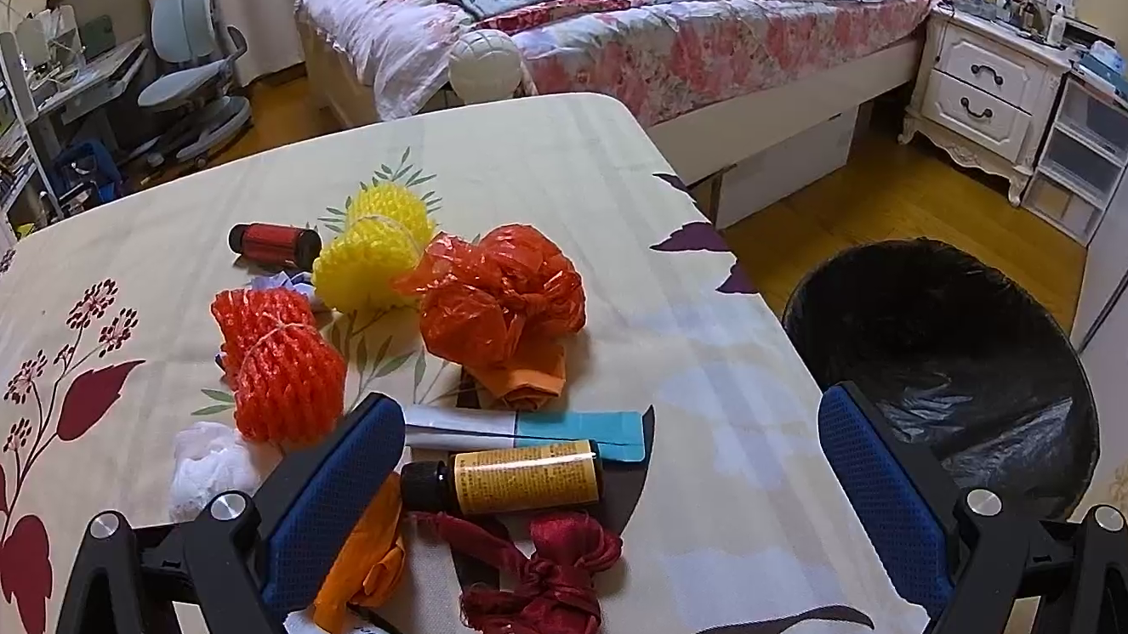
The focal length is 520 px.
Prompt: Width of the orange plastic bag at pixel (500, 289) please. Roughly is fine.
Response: approx. 45 millimeters

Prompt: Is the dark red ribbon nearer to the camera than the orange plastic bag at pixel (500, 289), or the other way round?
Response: the dark red ribbon

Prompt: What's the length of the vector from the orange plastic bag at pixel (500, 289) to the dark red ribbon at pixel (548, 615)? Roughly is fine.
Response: approx. 120 millimeters

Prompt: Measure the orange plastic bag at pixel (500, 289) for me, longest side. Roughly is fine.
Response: approx. 66 millimeters

